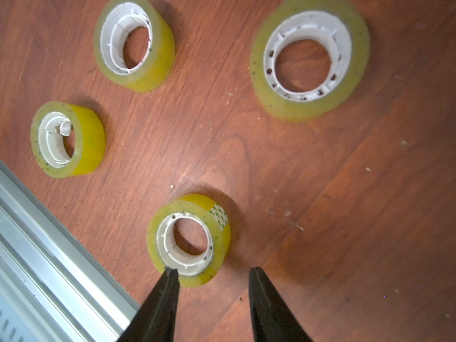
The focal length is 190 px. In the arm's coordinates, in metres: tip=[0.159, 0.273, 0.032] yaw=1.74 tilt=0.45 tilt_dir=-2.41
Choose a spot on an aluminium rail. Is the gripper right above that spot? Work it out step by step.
Aluminium rail: pixel (22, 209)
Where the gripper would land: (223, 269)
Offset right in the image ~ -0.185 m
Offset up in the image ~ 0.011 m
Image right, in the arm's axes = (cos(yaw), sin(yaw)) = (cos(1.74), sin(1.74)) = (-0.168, 0.986)
Image up, in the arm's axes = (-sin(yaw), cos(yaw)) = (-0.986, -0.168)
Move = offset right * image right + offset up * image up = -0.185 * (-0.168, 0.986) + 0.011 * (-0.986, -0.168) = (0.020, -0.184) m
Goal = tip + move = (0.159, 0.273) + (0.020, -0.184) = (0.179, 0.089) m
Distance to move = sqrt(0.020**2 + (-0.184)**2) = 0.185 m
Lined up (within 0.02 m)? 0.185 >= 0.02, so no
